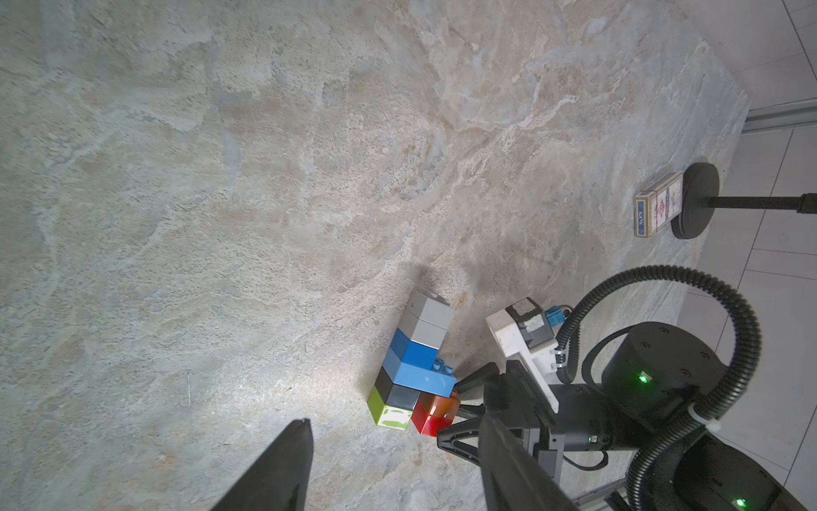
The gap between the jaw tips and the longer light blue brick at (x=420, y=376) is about 0.168 m.
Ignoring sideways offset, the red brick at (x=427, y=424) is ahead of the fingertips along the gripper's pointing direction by 0.113 m.
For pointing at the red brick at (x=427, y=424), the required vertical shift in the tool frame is down.
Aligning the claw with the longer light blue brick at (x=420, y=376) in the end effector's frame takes 0.021 m to the right and 0.109 m down.
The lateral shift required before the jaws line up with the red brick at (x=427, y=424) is 0.028 m to the right.
